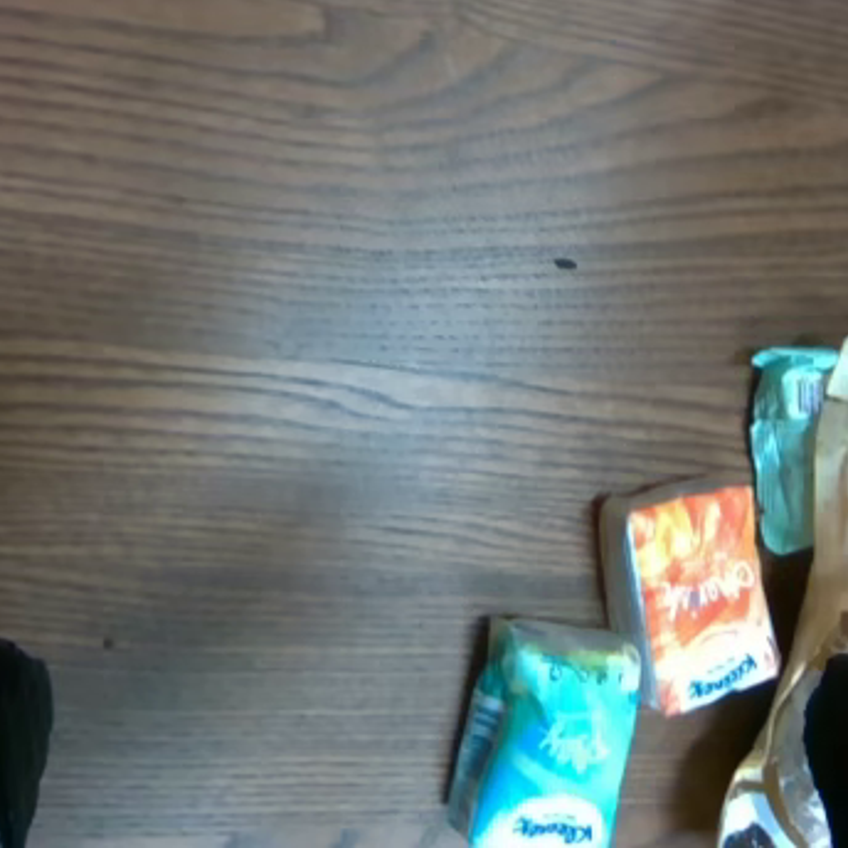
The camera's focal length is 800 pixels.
Determine the vertical component, in the gripper camera image, of the teal packet at (553, 708)'s offset from the gripper's pointing line. In inches, please. 5.0 inches down
how far ahead of the gripper tips is the teal packet at (553, 708) along its axis
In inches, please. Approx. 4.6 inches
Which way should I jog the tool to line it up with the teal packet at (553, 708), left or right? Right
how much further does the gripper need to advance to be level with the orange packet at (679, 553)
In inches, please. Approx. 6.1 inches
What's the sideways correction so the jaws line up with the orange packet at (679, 553) (inches)? 3.5 inches right
